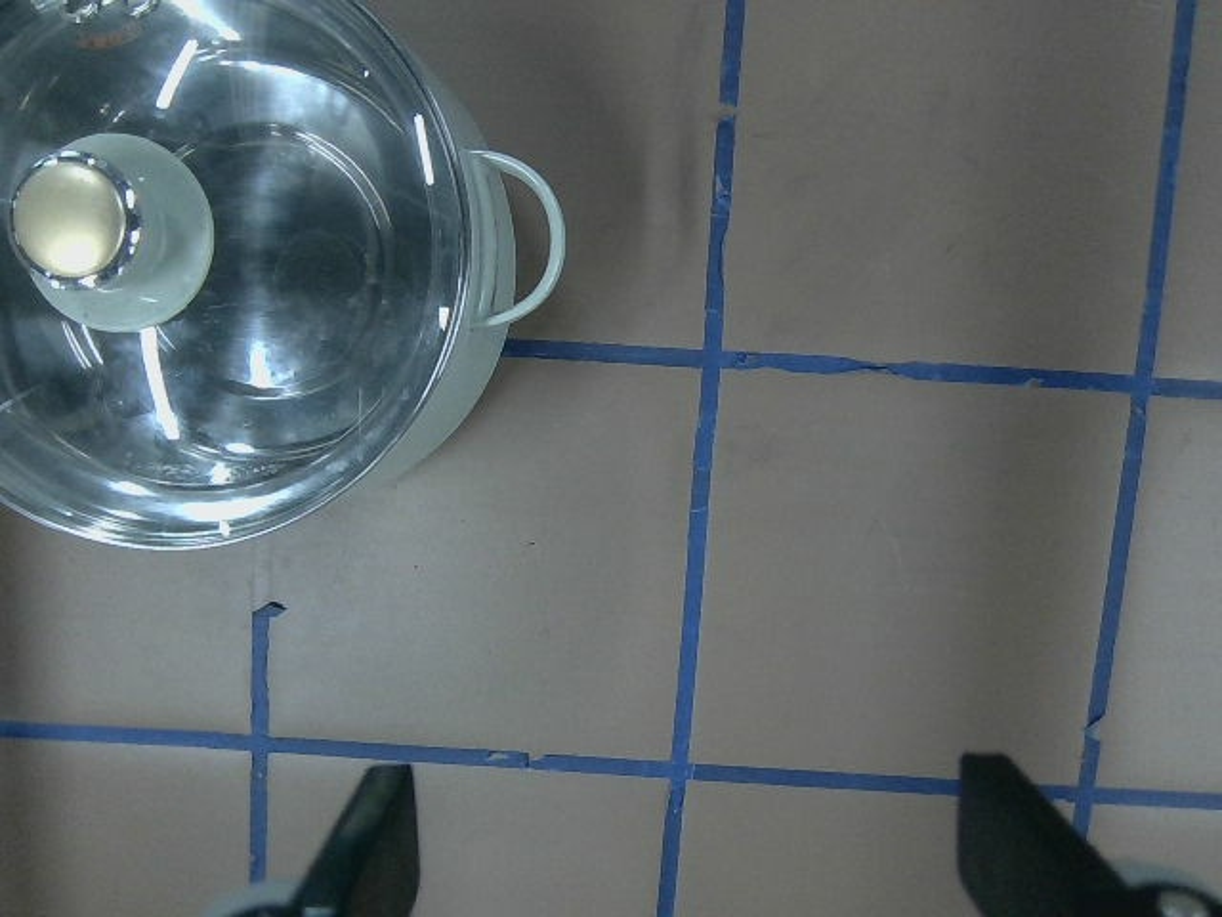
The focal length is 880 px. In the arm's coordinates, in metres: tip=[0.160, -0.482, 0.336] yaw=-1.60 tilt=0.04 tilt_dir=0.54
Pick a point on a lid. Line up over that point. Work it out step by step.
Lid: pixel (287, 289)
Where the gripper would land: (651, 526)
Gap right in the image ≈ -0.155 m
Gap up in the image ≈ 0.120 m
Image right, in the arm's axes = (cos(yaw), sin(yaw)) = (cos(-1.60), sin(-1.60)) = (-0.029, -1.000)
Image up, in the arm's axes = (-sin(yaw), cos(yaw)) = (1.000, -0.029)
Move = gap right × image right + gap up × image up = -0.155 × (-0.029, -1.000) + 0.120 × (1.000, -0.029) = (0.124, 0.152) m
New position = tip + move = (0.160, -0.482) + (0.124, 0.152) = (0.284, -0.330) m
Distance to move = √(0.124² + 0.152²) = 0.196 m
Lined up already (within 0.02 m)? 0.196 ≥ 0.02, so no
